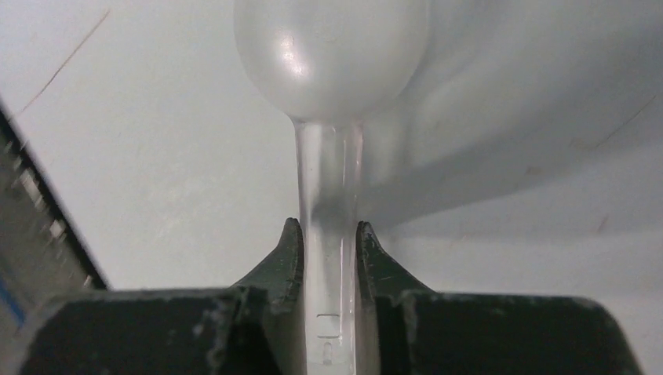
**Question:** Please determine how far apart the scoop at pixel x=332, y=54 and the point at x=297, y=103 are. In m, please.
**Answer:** The direct distance between the scoop at pixel x=332, y=54 and the point at x=297, y=103 works out to 0.02 m.

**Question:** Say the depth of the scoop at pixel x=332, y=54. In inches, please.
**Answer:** The scoop at pixel x=332, y=54 has a depth from the camera of 5 in.

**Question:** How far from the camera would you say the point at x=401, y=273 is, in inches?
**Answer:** Along the camera's viewing axis, the point at x=401, y=273 is 3 in out.

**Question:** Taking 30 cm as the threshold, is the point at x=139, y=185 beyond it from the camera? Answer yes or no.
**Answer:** No.

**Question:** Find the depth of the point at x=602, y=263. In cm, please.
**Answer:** The estimated depth of the point at x=602, y=263 from the camera is 14 cm.

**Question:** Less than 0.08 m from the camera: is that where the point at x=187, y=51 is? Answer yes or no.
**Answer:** No.

